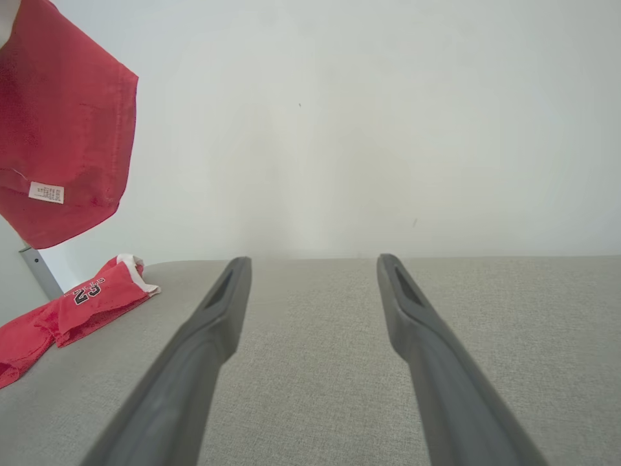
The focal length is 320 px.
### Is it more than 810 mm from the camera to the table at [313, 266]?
no

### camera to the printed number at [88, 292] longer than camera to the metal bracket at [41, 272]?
no

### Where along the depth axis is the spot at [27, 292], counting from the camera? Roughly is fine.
1038 mm

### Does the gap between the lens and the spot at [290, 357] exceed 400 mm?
no

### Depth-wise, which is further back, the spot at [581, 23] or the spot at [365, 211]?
the spot at [365, 211]

